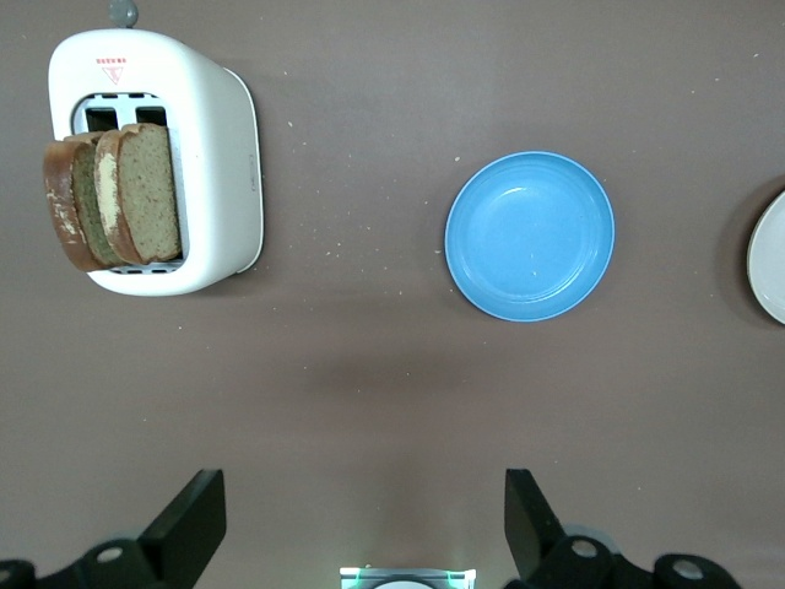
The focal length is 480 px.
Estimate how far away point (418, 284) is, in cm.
58.8
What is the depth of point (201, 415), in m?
0.631
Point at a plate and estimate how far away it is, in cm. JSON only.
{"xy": [530, 221], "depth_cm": 56.3}
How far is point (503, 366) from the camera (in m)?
0.614
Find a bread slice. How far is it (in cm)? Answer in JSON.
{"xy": [135, 187], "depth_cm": 35.5}
